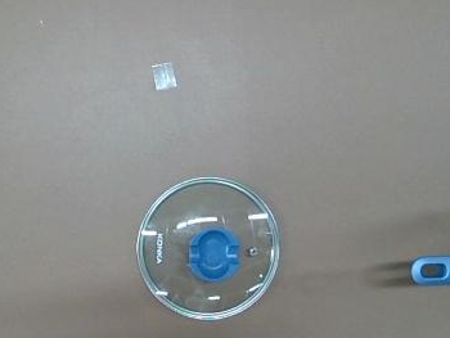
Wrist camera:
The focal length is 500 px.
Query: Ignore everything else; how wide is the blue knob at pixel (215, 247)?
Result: ~5.5 centimetres
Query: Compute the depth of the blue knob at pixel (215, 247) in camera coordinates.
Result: ~56.1 centimetres
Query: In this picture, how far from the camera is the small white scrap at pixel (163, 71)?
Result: ~59.6 centimetres
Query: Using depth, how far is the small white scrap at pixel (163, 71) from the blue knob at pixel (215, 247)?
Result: ~21.7 centimetres
